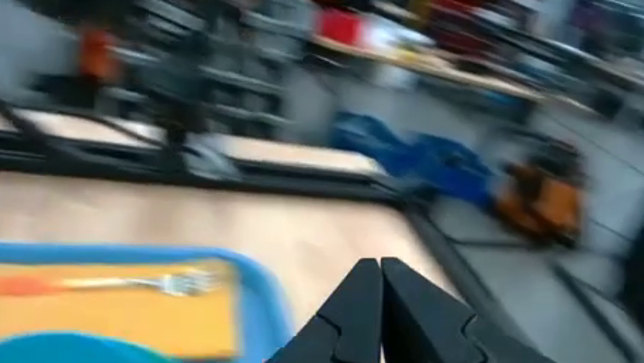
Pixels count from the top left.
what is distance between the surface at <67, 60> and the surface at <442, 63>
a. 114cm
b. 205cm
b

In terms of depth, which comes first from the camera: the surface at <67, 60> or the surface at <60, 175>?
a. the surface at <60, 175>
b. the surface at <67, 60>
a

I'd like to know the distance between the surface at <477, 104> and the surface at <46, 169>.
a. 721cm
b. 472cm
b

